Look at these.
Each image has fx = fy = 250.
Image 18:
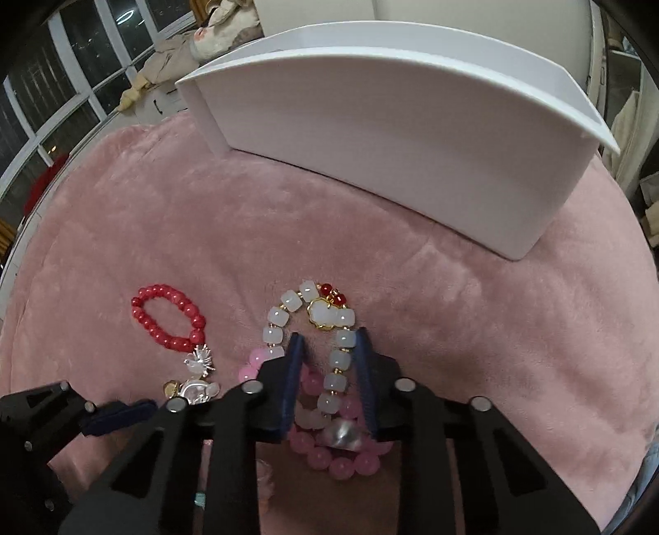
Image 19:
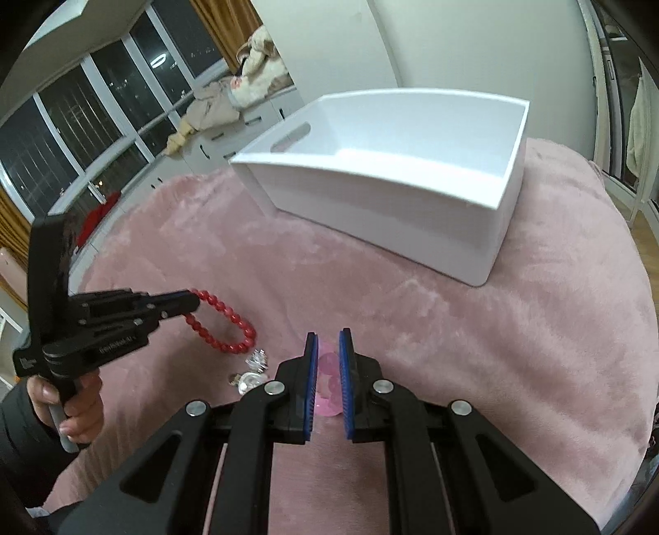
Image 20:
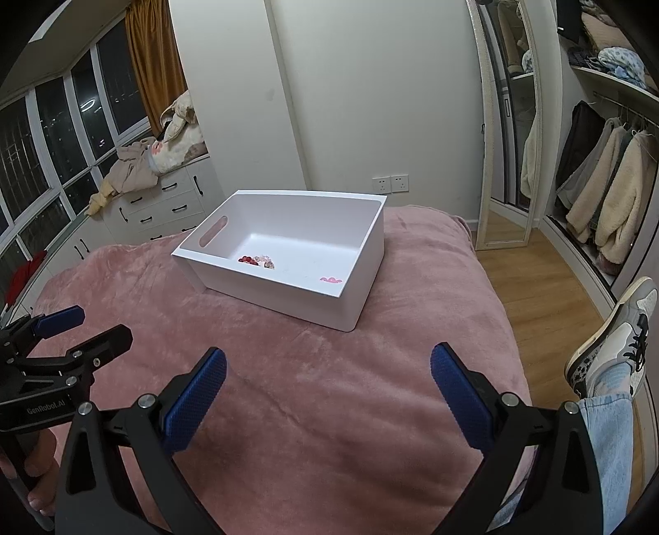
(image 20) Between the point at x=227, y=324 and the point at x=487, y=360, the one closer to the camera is the point at x=487, y=360.
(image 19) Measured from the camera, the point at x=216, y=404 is 0.198 m away.
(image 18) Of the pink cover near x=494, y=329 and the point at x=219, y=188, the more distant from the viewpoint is the point at x=219, y=188.
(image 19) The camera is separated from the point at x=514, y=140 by 0.175 m.
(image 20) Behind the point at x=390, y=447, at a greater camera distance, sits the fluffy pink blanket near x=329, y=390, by 0.060 m.
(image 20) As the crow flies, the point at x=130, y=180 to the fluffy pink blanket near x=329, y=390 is 1.775 m.
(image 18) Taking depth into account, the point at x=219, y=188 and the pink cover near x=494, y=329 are 0.211 m apart.
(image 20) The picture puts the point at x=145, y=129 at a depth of 1.475 m.
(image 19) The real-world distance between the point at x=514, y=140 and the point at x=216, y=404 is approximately 0.387 m.
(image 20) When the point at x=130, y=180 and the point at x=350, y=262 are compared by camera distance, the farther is the point at x=130, y=180.
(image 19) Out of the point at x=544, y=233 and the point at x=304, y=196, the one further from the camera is the point at x=304, y=196.
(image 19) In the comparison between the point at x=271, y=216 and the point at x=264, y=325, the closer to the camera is the point at x=264, y=325.
